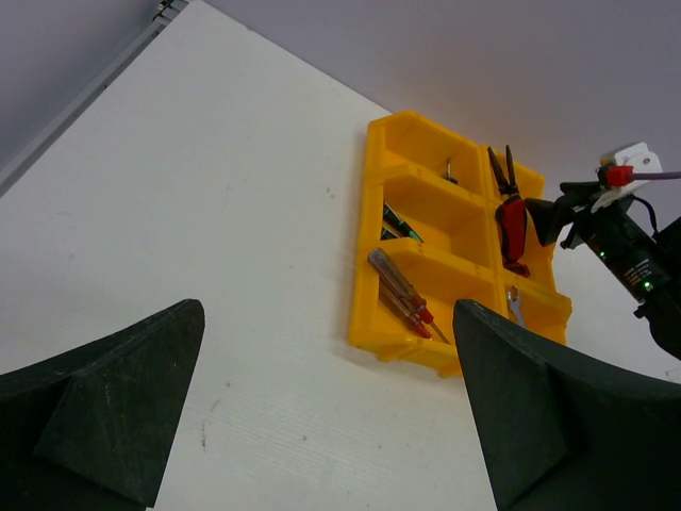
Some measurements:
The lateral move that lines the hand up with the wrench @ (514,307) is two hundred twenty-two millimetres right.
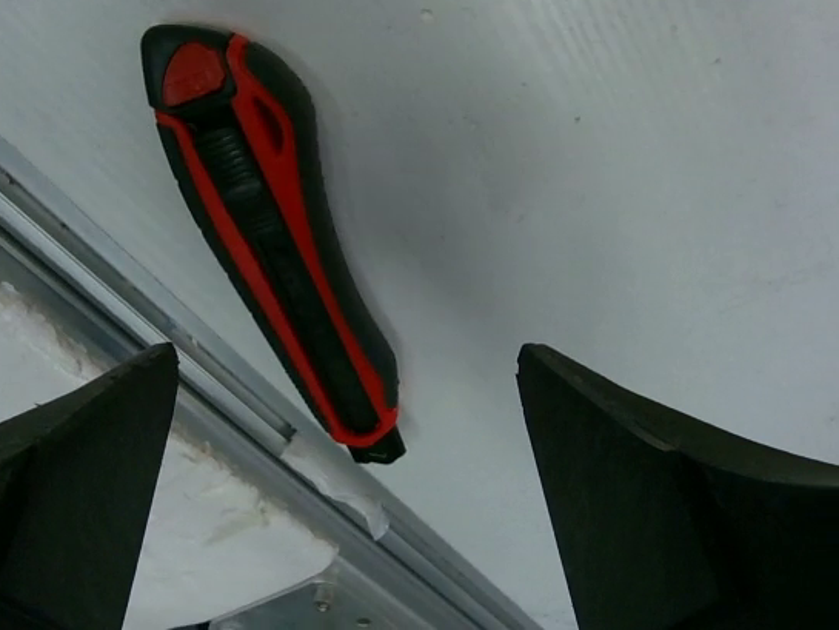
The lateral move that lines the hand up with the knife @ (270,237) is twenty millimetres left.
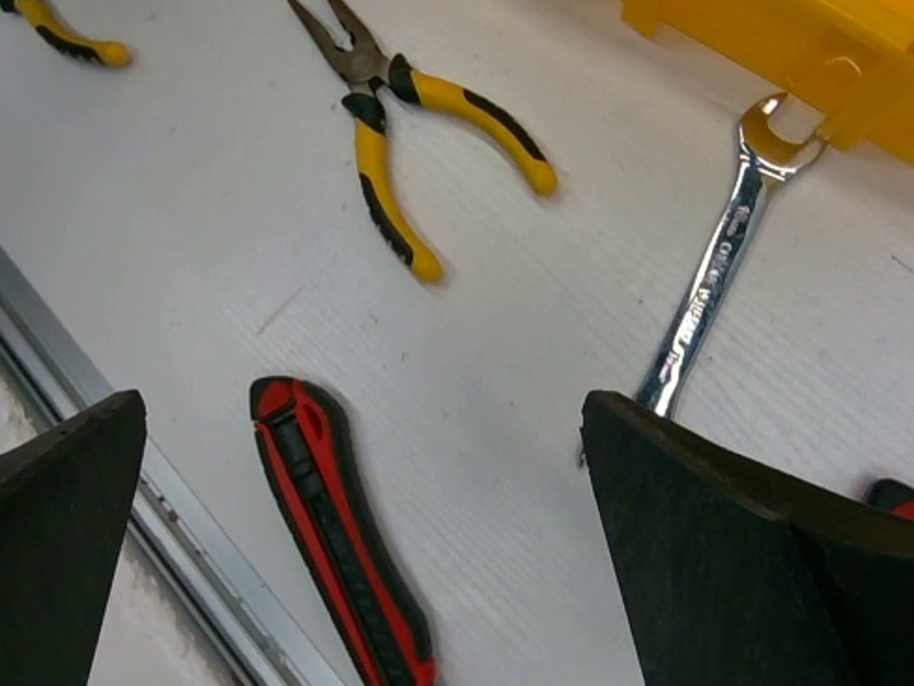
The lateral move that lines the hand up with the red utility knife @ (344,543) is eight millimetres left.
